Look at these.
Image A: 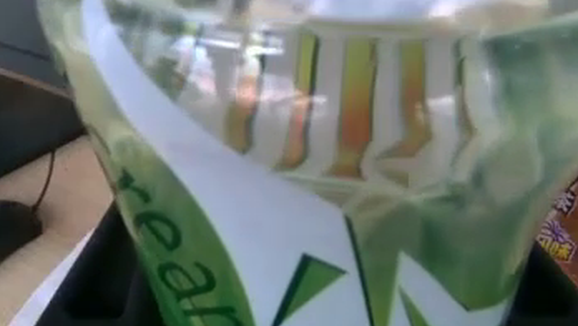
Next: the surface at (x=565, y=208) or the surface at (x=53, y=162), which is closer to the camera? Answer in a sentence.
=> In this photo, of the surface at (x=565, y=208) and the surface at (x=53, y=162), the one closer to the camera is the surface at (x=565, y=208).
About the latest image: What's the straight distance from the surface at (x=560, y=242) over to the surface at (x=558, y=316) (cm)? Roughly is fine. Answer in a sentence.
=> A string stretched from the surface at (x=560, y=242) to the surface at (x=558, y=316) would measure 7 cm.
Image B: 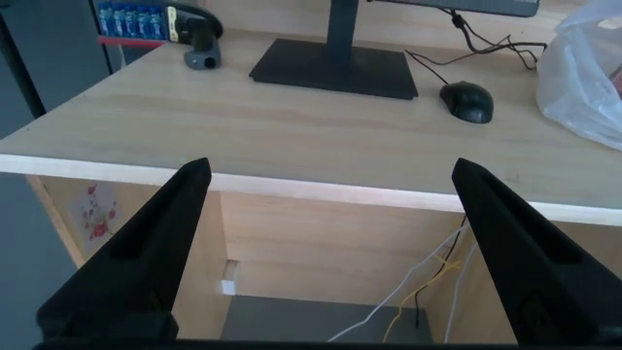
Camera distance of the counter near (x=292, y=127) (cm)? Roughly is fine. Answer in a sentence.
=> The distance between the lens and the counter near (x=292, y=127) is 33 cm.
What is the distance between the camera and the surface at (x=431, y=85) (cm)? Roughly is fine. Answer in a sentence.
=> The distance from the camera to the surface at (x=431, y=85) is 48 cm.
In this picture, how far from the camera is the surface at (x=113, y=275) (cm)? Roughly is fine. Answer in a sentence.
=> The distance from the camera to the surface at (x=113, y=275) is 7 cm.
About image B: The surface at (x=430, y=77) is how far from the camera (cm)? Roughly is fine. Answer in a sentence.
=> The depth of the surface at (x=430, y=77) is 50 cm.
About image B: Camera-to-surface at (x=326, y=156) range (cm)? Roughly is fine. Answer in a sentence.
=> The surface at (x=326, y=156) has a depth from the camera of 29 cm.
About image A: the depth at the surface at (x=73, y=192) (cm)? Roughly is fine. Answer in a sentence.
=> The z-distance from the camera to the surface at (x=73, y=192) is 41 cm.
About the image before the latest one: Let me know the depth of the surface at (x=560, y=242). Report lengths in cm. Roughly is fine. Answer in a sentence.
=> The camera sees the surface at (x=560, y=242) at a depth of 15 cm.
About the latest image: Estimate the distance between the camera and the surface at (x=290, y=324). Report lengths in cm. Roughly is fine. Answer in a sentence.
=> The surface at (x=290, y=324) appears at a camera distance of 114 cm.
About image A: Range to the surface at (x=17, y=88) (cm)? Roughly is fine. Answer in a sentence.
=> The surface at (x=17, y=88) is at a depth of 54 cm.
